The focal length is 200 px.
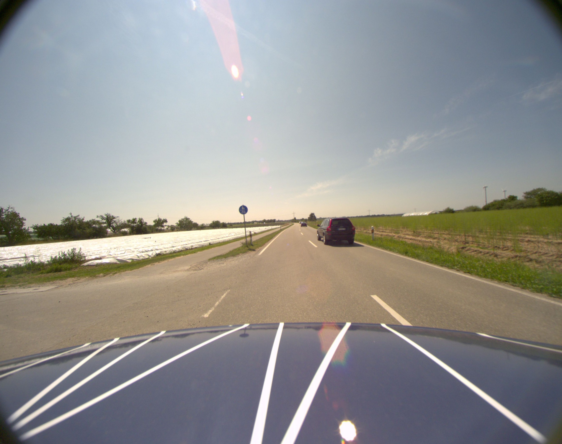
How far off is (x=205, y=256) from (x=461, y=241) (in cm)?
1601

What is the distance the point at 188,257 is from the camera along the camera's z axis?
1179cm

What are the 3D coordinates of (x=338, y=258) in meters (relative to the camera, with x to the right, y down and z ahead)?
(2.48, 1.51, 8.69)

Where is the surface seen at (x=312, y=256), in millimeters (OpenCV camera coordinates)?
(1471, 1545, 9376)

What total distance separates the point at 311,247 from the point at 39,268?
14.1 m

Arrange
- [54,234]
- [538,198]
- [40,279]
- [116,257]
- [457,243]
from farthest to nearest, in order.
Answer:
1. [538,198]
2. [54,234]
3. [116,257]
4. [457,243]
5. [40,279]

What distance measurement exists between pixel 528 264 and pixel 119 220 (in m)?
97.6

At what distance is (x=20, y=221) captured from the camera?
157 feet

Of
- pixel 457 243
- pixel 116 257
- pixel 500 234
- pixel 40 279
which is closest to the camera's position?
pixel 40 279

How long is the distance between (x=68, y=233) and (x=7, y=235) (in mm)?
11227

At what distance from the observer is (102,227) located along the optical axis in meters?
65.8

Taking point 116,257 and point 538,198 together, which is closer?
point 116,257

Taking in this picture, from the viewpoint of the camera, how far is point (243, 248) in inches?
517

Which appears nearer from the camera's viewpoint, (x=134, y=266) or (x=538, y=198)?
(x=134, y=266)

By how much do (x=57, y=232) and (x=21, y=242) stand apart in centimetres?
810

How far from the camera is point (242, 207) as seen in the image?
13.1m

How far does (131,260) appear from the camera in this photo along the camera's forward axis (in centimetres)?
1244

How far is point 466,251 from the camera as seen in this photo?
9328mm

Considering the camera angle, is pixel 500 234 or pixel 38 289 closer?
pixel 38 289

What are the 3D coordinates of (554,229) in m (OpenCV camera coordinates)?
(12.81, 0.27, 9.28)

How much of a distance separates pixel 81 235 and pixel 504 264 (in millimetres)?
89687

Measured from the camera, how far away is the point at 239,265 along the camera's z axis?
7.95 metres

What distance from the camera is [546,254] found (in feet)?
26.7
